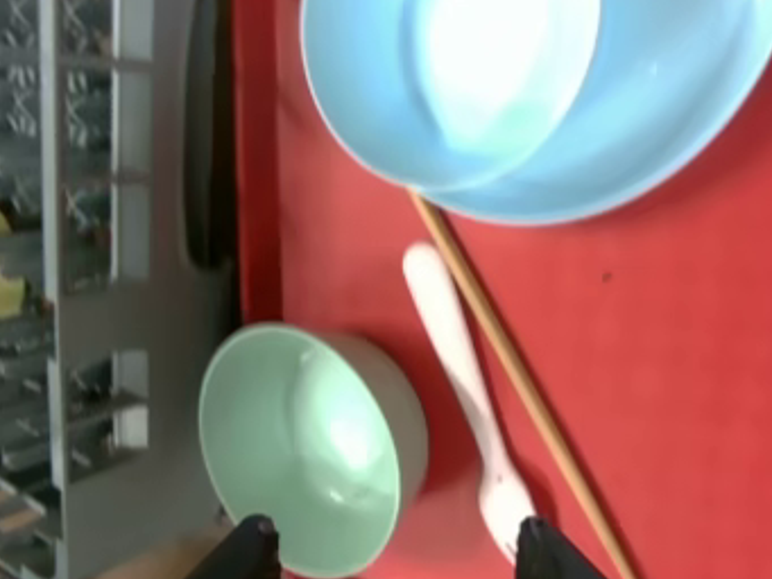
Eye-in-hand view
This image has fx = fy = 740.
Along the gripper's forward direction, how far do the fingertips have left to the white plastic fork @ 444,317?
That'd be 21.4 cm.
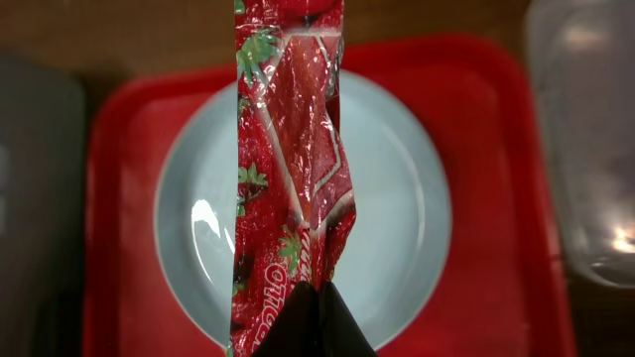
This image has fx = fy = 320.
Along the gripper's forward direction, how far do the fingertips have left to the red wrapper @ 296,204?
That'd be 1.5 cm.
